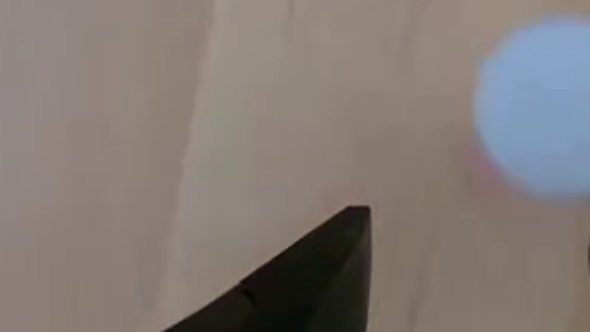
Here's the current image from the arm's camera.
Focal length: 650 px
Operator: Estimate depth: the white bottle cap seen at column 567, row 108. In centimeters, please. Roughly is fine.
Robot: Around 14 cm
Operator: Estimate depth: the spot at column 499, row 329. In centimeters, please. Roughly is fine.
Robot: Around 14 cm
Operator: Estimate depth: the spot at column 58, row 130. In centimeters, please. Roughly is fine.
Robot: Around 16 cm
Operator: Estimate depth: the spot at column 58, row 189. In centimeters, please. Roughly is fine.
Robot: Around 16 cm
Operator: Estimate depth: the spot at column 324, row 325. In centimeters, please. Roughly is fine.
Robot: Around 8 cm
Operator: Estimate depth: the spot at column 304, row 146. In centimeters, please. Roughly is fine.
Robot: Around 15 cm
